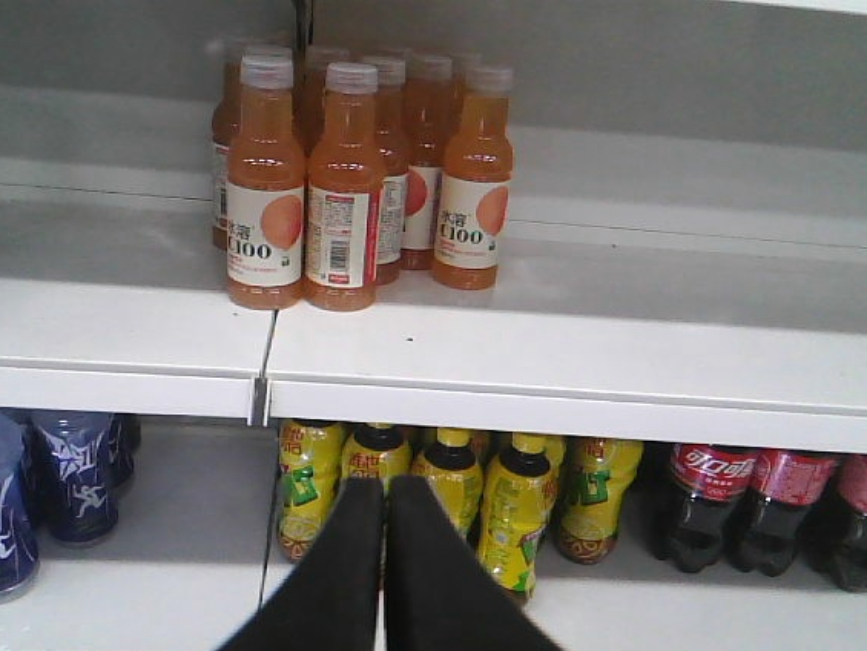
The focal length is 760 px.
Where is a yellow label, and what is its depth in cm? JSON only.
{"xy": [516, 505], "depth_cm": 68.8}
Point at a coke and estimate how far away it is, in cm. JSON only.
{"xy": [789, 481], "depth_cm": 77.7}
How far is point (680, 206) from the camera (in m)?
0.861
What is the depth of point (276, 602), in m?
0.081
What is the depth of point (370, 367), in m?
0.574
